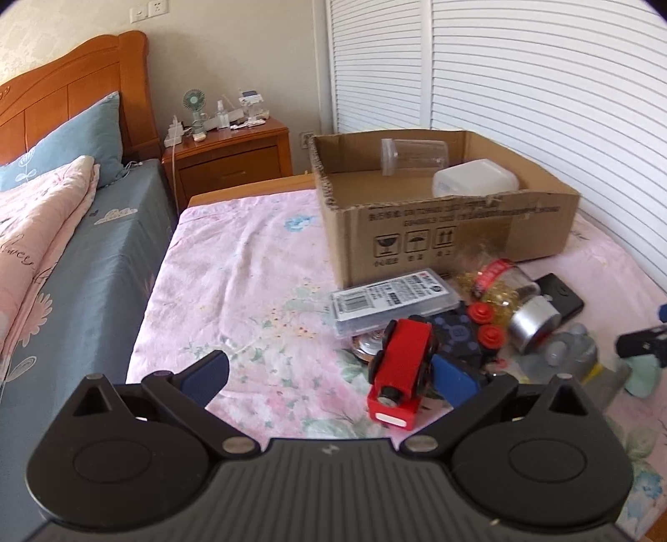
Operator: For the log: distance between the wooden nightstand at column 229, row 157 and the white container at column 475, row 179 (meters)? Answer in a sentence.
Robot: The Euclidean distance from the wooden nightstand at column 229, row 157 to the white container at column 475, row 179 measures 0.945 m.
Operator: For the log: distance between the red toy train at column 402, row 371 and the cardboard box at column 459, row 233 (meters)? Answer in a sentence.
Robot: The Euclidean distance from the red toy train at column 402, row 371 to the cardboard box at column 459, row 233 measures 0.136 m.
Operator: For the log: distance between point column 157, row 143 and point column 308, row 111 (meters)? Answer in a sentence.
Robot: The Euclidean distance from point column 157, row 143 to point column 308, row 111 measures 0.747 m.
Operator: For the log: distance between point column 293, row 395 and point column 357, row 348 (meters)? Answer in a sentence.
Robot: The Euclidean distance from point column 293, row 395 to point column 357, row 348 measures 0.052 m.
